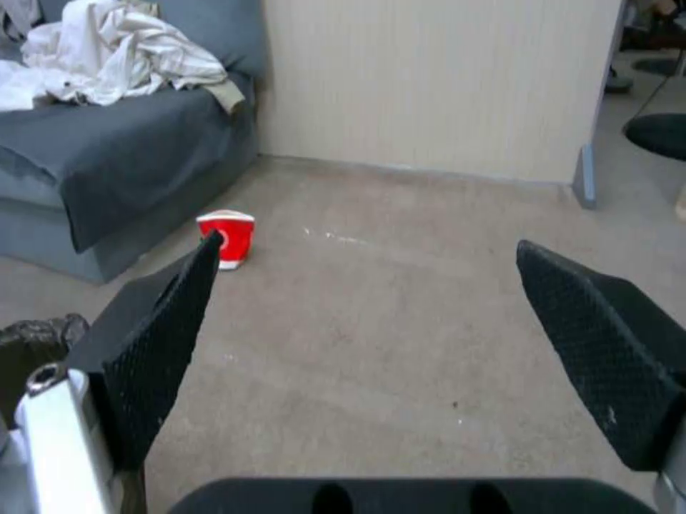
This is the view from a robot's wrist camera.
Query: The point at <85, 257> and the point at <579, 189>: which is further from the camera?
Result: the point at <579, 189>
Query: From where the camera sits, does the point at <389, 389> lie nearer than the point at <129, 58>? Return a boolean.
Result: true
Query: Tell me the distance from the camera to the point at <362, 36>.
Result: roughly 1.165 m
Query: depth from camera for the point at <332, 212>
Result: roughly 1.094 m
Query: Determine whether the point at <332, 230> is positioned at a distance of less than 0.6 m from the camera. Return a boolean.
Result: false
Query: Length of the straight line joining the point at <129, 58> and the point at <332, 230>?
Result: roughly 0.718 m
